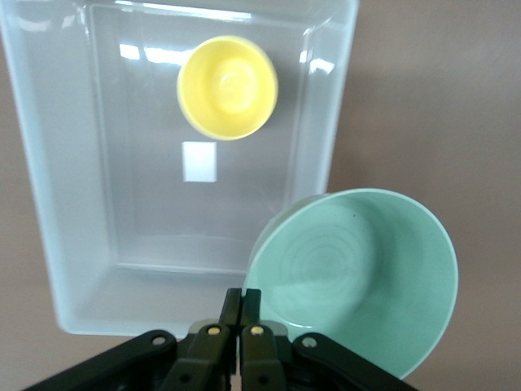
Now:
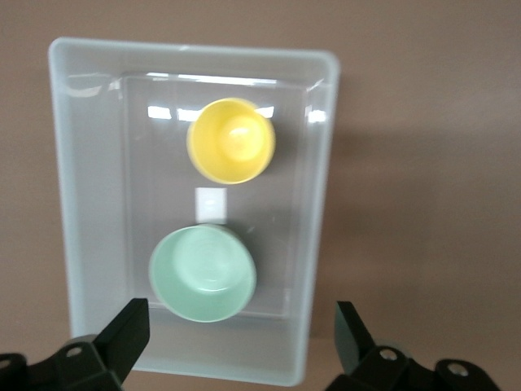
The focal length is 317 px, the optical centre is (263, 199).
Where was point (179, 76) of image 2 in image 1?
[158, 6]
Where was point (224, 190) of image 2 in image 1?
[214, 144]
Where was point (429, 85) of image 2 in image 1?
[446, 29]
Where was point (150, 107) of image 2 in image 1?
[122, 45]
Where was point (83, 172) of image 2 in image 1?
[49, 124]
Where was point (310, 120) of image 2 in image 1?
[312, 67]
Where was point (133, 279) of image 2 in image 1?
[116, 242]
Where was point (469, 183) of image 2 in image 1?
[473, 140]
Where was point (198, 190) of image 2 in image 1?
[184, 144]
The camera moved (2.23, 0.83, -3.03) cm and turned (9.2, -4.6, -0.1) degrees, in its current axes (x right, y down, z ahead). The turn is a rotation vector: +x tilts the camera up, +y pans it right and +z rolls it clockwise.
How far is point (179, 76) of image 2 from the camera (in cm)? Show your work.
Same point in image 1: (158, 6)
Lens distortion: small
Without the rotation = (158, 6) rotated by (-9.2, 4.6, 0.1) degrees = (193, 73)
Disparity in x = 193 - 179 = 14 px
Pixels from centre = 193 - 263 = -70 px
Depth = (focal length × move right - pixels from centre × move ahead) / disparity = (317 × 2.23 - (-70) × (-3.03)) / 14 = (706.91 - 212.1) / 14 = 494.81 / 14 = 35.3 cm
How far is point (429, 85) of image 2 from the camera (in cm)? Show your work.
Same point in image 1: (446, 29)
Lens distortion: small
Without the rotation = (446, 29) rotated by (-9.2, 4.6, 0.1) degrees = (467, 84)
Disparity in x = 467 - 429 = 38 px
Pixels from centre = 467 - 263 = 204 px
Depth = (focal length × move right - pixels from centre × move ahead) / disparity = (317 × 2.23 - 204 × (-3.03)) / 38 = (706.91 - (-618.12)) / 38 = 1325.03 / 38 = 34.9 cm
